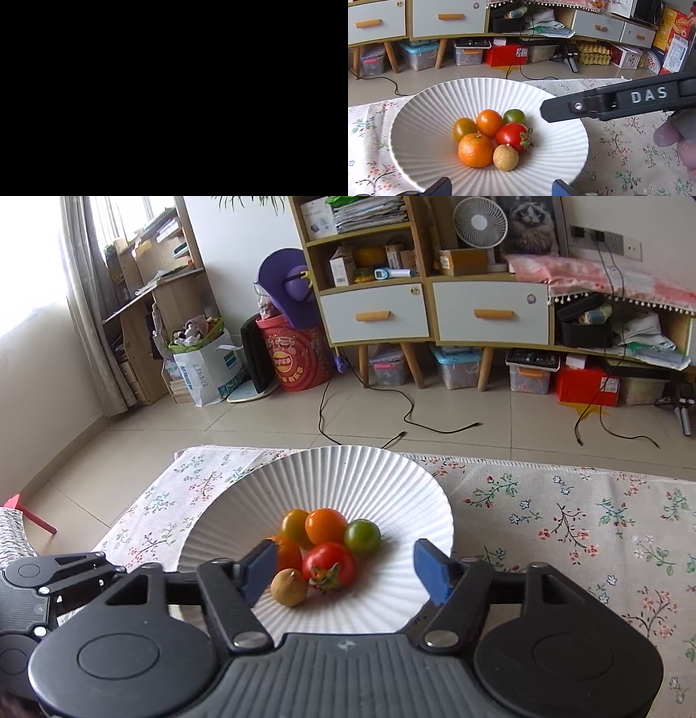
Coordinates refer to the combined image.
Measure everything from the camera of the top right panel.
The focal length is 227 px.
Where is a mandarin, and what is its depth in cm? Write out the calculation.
Pixel: (475, 150)
Endpoints: (457, 147), (493, 153)
Size in the image = sqrt((493 - 457)**2 + (153 - 147)**2) = 36 px
Actual size ~ 3.5 cm
Depth = focal length * actual size / size in the image = 227 * 3.5 / 36 = 22.1 cm
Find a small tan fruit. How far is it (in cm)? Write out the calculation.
Pixel: (505, 157)
Endpoints: (493, 152), (516, 164)
Size in the image = sqrt((516 - 493)**2 + (164 - 152)**2) = 26 px
Actual size ~ 2.5 cm
Depth = focal length * actual size / size in the image = 227 * 2.5 / 26 = 21.8 cm
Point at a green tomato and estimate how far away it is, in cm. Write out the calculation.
Pixel: (514, 117)
Endpoints: (502, 116), (525, 117)
Size in the image = sqrt((525 - 502)**2 + (117 - 116)**2) = 23 px
Actual size ~ 2.6 cm
Depth = focal length * actual size / size in the image = 227 * 2.6 / 23 = 25.7 cm
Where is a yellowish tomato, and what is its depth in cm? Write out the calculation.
Pixel: (464, 129)
Endpoints: (453, 133), (474, 122)
Size in the image = sqrt((474 - 453)**2 + (133 - 122)**2) = 24 px
Actual size ~ 2.6 cm
Depth = focal length * actual size / size in the image = 227 * 2.6 / 24 = 24.6 cm
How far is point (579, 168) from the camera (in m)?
0.190
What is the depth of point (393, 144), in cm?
19.4
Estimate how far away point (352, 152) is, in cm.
22.7
